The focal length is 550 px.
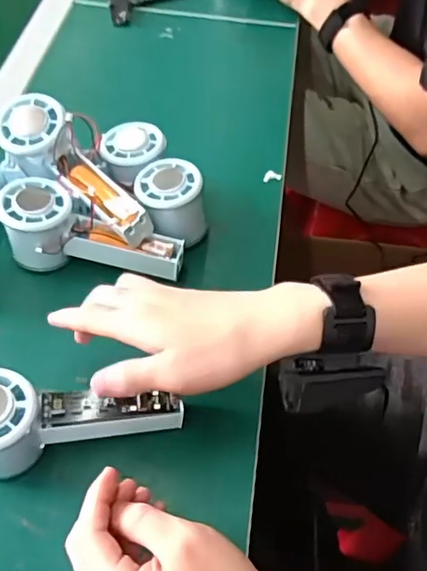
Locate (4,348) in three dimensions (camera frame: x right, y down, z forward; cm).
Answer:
(-16.4, 5.3, 44.4)

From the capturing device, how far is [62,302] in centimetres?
47.6

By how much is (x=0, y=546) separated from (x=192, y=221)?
0.29 metres

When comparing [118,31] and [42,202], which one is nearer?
[42,202]

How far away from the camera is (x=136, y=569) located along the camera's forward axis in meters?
0.28

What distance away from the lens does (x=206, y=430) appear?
39.5 cm

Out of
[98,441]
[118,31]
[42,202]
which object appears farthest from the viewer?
[118,31]

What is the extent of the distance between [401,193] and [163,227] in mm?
509

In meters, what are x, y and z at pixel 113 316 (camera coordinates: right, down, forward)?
(-0.064, 0.022, 0.361)

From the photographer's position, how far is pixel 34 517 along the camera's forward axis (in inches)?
14.35

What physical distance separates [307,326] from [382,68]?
1.540ft

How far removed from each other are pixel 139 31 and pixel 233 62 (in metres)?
0.12

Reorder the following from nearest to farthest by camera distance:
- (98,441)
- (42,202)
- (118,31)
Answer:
1. (98,441)
2. (42,202)
3. (118,31)

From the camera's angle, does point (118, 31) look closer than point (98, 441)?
No

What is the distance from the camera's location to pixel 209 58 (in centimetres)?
76.2

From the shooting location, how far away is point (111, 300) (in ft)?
1.26

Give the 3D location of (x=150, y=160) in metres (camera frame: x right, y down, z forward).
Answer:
(-0.053, -0.105, 0.497)

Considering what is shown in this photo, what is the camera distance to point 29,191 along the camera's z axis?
47.0 cm

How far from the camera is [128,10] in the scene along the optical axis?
2.462 ft

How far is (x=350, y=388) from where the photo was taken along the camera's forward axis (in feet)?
1.21

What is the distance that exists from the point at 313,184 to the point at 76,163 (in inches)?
19.87

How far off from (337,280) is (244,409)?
0.12 meters
